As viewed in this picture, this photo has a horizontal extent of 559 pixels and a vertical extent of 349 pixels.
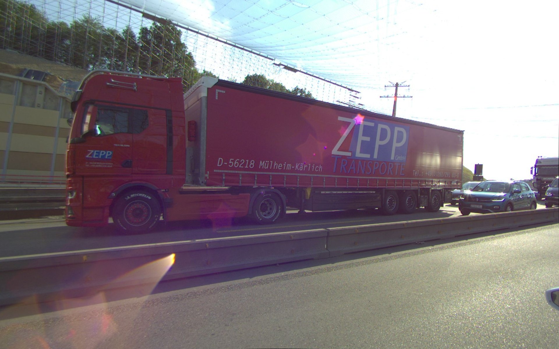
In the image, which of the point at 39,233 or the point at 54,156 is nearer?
the point at 39,233

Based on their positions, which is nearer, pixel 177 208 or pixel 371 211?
pixel 177 208

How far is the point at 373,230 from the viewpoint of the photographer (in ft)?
20.1

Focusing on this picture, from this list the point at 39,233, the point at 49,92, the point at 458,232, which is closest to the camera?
the point at 39,233

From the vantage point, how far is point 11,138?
38909mm

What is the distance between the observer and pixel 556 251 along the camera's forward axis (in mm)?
6077

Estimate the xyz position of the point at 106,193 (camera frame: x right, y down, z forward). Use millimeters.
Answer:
(-4007, 371, 6573)

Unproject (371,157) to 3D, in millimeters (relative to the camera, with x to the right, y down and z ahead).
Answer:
(3508, -710, 11247)

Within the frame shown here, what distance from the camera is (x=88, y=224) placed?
6.42 meters

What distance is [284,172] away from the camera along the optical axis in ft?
29.9

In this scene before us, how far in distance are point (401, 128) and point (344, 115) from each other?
3.36 metres

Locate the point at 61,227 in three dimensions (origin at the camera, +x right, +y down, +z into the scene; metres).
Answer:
(-5.65, 1.26, 7.37)

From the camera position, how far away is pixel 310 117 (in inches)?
379

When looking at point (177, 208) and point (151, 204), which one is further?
point (177, 208)

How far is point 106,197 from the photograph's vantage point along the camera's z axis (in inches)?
260

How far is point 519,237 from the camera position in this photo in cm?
741

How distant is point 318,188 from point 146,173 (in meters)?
5.87

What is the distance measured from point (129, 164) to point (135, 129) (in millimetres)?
808

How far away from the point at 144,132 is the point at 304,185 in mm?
5065

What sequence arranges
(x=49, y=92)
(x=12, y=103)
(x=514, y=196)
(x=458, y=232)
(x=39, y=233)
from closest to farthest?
(x=39, y=233)
(x=458, y=232)
(x=514, y=196)
(x=12, y=103)
(x=49, y=92)

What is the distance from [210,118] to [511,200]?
12431mm

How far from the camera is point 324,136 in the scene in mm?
9957

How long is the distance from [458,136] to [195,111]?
521 inches
